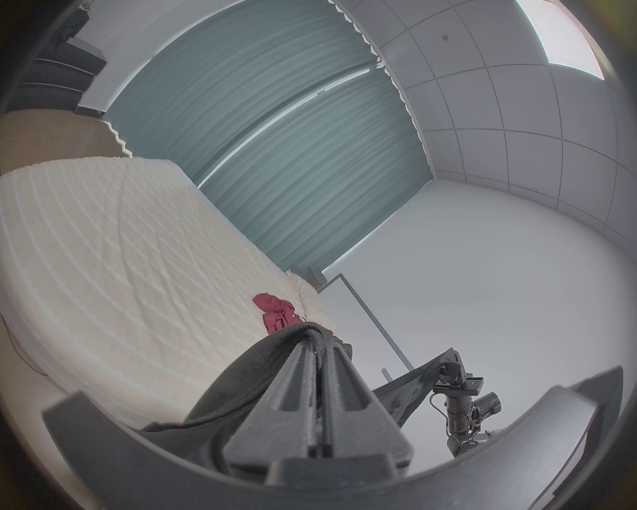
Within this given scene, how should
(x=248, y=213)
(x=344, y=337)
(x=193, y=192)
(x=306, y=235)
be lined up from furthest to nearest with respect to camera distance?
1. (x=306, y=235)
2. (x=248, y=213)
3. (x=344, y=337)
4. (x=193, y=192)

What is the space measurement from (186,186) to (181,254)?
0.781 m

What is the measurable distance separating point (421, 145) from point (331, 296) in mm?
2426

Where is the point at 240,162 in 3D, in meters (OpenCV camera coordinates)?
(-0.768, -0.923, 1.510)

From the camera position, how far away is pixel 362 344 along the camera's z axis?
1.333 m

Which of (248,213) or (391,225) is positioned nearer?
(248,213)

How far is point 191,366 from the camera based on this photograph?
0.361 metres

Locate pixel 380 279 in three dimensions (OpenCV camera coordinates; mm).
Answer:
(659, 256, 1721)

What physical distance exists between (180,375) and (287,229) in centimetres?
177.7

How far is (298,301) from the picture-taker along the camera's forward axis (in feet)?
4.822

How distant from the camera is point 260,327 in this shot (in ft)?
2.610

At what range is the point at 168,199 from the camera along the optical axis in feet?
2.458

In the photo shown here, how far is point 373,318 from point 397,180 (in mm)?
1812

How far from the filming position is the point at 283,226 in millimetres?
1950

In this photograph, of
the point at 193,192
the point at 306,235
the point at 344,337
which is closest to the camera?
the point at 193,192

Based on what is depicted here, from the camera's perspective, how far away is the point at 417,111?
5.306 feet

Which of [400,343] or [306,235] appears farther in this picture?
[306,235]

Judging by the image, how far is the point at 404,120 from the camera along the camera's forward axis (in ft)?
5.758

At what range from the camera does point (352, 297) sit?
1.733 meters

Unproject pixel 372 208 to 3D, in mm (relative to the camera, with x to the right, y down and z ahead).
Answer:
(727, -608, 2191)

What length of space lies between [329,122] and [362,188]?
864 mm

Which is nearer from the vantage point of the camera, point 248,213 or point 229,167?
point 229,167

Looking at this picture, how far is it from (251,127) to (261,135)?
5.37 inches
